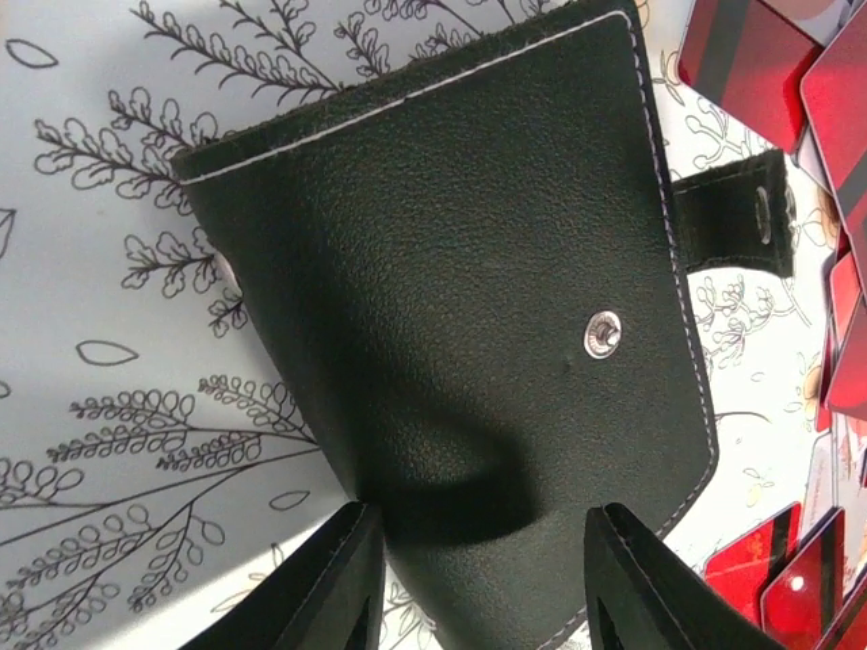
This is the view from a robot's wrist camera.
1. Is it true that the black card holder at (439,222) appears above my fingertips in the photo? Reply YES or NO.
YES.
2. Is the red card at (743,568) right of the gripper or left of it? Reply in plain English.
Aligning the TCP with the red card at (743,568) requires a shift to the right.
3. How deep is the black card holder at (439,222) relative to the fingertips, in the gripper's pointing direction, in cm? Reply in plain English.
The axial distance from the jaws to the black card holder at (439,222) is 0.8 cm.
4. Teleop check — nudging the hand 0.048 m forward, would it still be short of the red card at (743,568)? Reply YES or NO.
YES
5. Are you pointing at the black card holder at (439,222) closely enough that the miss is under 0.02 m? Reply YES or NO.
NO
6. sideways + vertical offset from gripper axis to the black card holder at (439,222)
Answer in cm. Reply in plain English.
To center the black card holder at (439,222) on the tool axis, the gripper moves 0.7 cm to the left and 5.0 cm up.
